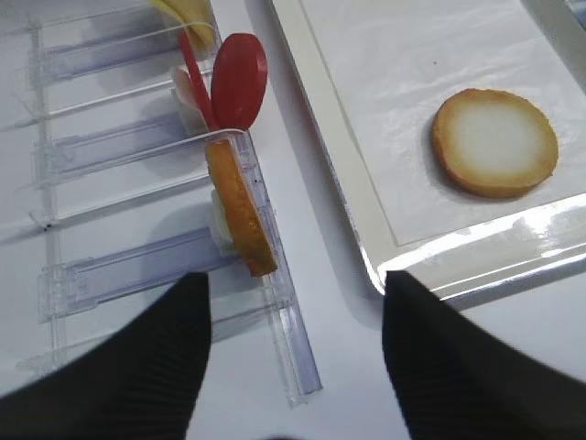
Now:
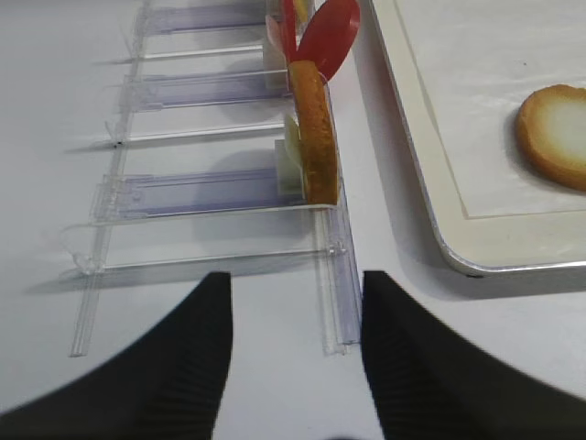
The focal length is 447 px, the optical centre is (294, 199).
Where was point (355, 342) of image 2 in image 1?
[315, 390]
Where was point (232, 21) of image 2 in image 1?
[134, 53]
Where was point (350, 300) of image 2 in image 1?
[305, 350]
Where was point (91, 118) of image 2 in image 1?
[11, 200]
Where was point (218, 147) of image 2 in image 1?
[151, 210]
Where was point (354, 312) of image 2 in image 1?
[311, 361]
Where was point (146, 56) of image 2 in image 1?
[50, 112]
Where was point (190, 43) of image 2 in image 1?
[96, 88]
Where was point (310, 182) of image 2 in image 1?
[249, 267]
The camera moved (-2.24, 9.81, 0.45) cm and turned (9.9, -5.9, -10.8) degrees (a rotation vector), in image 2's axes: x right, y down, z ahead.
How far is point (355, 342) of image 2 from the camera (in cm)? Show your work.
Same point in image 1: (315, 390)
Lens distortion: small
With the camera's turn undone = (315, 390) rotated by (-9.9, 5.9, 10.8) degrees = (318, 496)
Parallax in y = 496 − 342 = 154 px
Pixels from centre = 496 − 199 = 297 px
Depth = (focal length × move down − pixels from centre × move ahead) ÷ parallax = (447 × 9.81 − 297 × 0.45) ÷ 154 = (4385.07 − 133.65) ÷ 154 = 4251.42 ÷ 154 = 27.6 cm
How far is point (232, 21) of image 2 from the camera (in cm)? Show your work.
Same point in image 1: (134, 53)
Lens distortion: small
With the camera's turn undone = (134, 53) rotated by (-9.9, 5.9, 10.8) degrees = (211, 116)
Parallax in y = 116 − 21 = 95 px
Pixels from centre = 116 − 199 = -83 px
Depth = (focal length × move down − pixels from centre × move ahead) ÷ parallax = (447 × 9.81 − (-83) × 0.45) ÷ 95 = (4385.07 − (-37.35)) ÷ 95 = 4422.42 ÷ 95 = 46.6 cm
